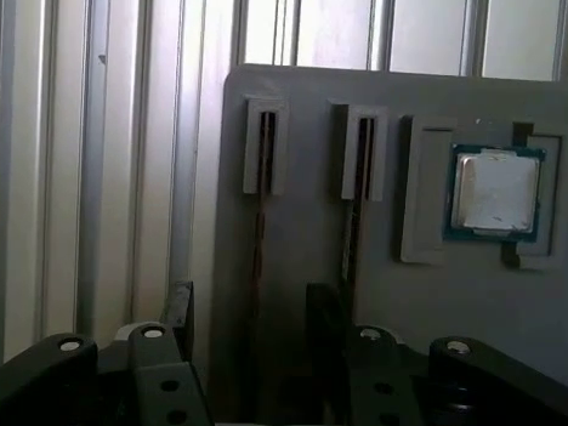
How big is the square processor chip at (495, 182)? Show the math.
Real span: about 3.5 cm
Edges: (491, 238), (498, 148)
Span in pixels = sqrt((498 - 491)^2 + (238 - 148)^2) = 90 px
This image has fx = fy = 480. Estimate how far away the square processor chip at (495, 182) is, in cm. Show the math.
Depth = focal length * real span / span in pixels = 480 * 3.5 / 90 = 18.7 cm
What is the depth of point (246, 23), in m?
0.20
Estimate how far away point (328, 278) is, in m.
0.20
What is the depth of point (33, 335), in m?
0.21
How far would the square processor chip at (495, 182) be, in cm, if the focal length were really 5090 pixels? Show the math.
Depth = focal length * real span / span in pixels = 5090 * 3.5 / 90 = 197.9 cm
